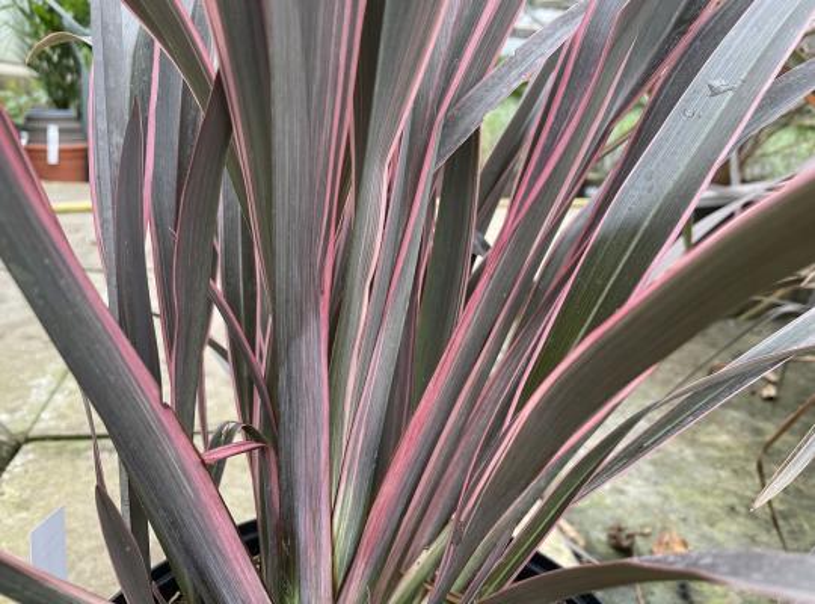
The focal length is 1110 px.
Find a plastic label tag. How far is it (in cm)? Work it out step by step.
Location: (50, 545)
Edges: (52, 512), (52, 574)
Span in the image = 574 − 512 = 62 px
Actual span ≈ 4.9 cm
Distance from the camera = focal length × actual span ÷ span in the image = 1110 × 4.9 ÷ 62 = 87.7 cm
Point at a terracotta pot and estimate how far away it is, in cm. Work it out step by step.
Location: (61, 142)
Edges: (35, 109), (76, 180)
Span in the image = √((76 − 35)² + (180 − 109)²) = 82 px
Actual span ≈ 17.5 cm
Distance from the camera = focal length × actual span ÷ span in the image = 1110 × 17.5 ÷ 82 = 236.9 cm
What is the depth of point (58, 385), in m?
1.42
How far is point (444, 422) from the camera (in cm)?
84.5
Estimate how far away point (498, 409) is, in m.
0.85
